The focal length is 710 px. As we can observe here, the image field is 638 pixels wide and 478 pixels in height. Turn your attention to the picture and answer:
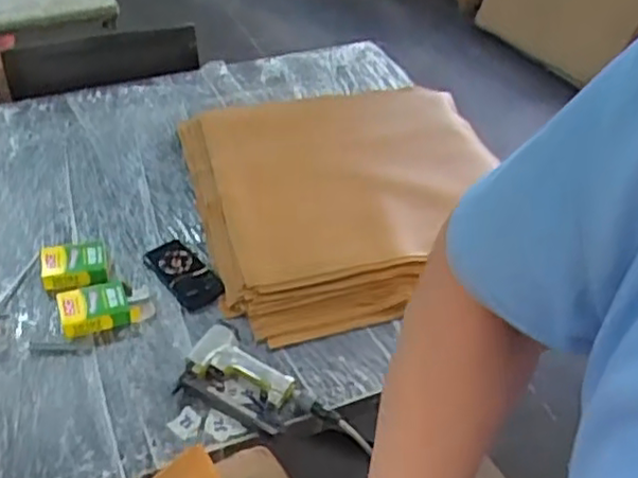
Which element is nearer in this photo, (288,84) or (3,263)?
(3,263)

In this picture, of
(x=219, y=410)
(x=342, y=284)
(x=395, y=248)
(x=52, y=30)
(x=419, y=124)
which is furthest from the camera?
(x=52, y=30)

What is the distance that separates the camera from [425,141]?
149.4 centimetres

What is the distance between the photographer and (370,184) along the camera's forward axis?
1403 millimetres

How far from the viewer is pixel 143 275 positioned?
122.7cm

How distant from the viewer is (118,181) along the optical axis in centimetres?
143.5

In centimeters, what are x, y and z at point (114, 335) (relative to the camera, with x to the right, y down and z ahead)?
(-33.2, 15.7, 112.7)

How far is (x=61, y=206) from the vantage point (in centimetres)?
136.3

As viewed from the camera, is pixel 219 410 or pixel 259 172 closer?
pixel 219 410

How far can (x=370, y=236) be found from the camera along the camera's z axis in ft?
4.42

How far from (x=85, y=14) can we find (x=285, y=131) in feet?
3.18

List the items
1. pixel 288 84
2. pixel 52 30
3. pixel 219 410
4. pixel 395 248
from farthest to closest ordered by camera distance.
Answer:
pixel 52 30, pixel 288 84, pixel 395 248, pixel 219 410

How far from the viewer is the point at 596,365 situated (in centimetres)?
31.1

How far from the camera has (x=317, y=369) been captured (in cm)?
112.6

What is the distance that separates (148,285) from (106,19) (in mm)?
1283

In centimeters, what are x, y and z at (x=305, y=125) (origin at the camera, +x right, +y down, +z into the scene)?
(-3.1, -25.4, 160.2)

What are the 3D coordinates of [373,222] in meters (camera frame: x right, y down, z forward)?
(0.103, -0.032, 1.358)

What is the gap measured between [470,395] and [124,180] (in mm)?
1136

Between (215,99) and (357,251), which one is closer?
(357,251)

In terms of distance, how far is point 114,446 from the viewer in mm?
985

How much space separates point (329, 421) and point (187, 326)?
0.28 m

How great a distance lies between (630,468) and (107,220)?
1.20m

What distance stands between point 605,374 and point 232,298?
36.69 inches
